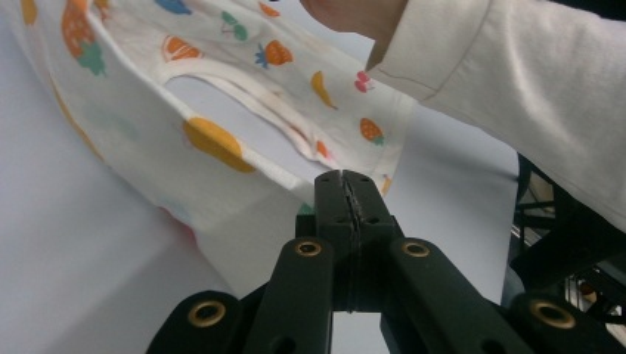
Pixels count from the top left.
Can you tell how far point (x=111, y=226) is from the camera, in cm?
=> 16.0
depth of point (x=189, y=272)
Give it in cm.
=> 16.3
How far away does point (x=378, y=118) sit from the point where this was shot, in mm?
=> 294
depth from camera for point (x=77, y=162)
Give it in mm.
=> 168
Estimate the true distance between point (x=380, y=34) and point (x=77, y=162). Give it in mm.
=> 192
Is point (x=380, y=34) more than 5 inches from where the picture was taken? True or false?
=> true
